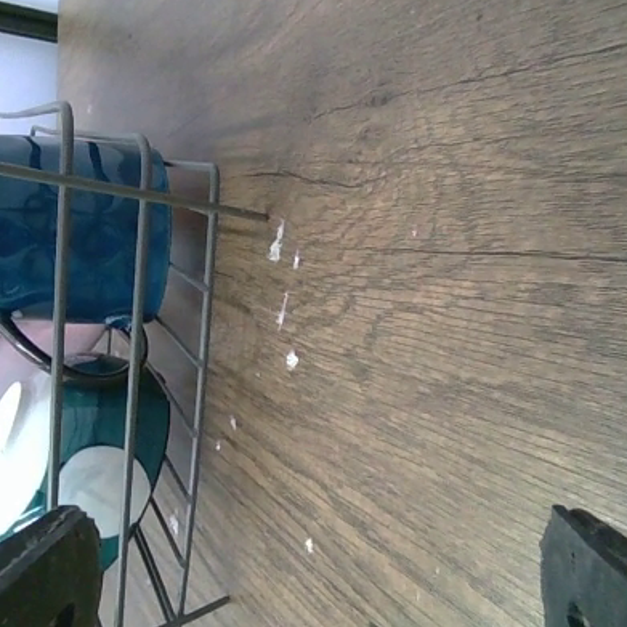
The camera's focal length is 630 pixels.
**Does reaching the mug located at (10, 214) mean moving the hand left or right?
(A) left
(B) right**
(A)

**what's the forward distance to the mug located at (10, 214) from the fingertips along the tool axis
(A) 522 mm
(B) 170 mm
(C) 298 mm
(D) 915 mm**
(B)

